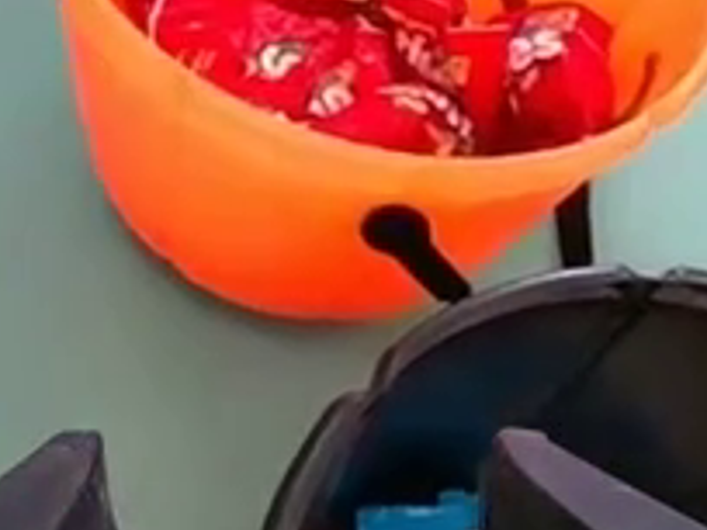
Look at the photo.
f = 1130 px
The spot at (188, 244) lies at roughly 330 mm from the camera.
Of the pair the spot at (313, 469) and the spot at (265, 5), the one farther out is the spot at (265, 5).
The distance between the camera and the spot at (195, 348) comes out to 363 mm.
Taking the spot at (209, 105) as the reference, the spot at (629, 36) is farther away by 76 mm.
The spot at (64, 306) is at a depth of 360 mm.
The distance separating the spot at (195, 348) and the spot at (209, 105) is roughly 132 mm.
